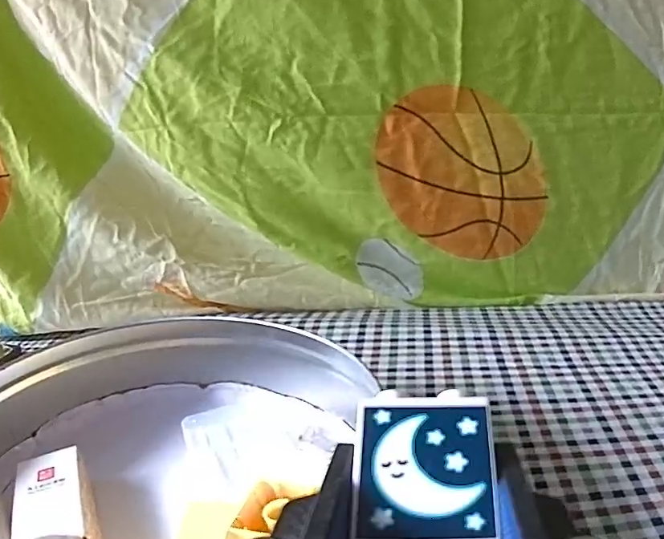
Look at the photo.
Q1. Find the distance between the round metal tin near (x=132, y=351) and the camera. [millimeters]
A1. 311 mm.

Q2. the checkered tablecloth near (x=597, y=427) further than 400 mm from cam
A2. No.

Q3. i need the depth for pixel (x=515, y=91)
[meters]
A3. 0.379 m.

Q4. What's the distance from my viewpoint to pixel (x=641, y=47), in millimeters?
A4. 355 mm.

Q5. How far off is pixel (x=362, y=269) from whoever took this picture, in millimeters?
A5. 460 mm.

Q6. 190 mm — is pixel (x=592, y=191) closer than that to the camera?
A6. No.

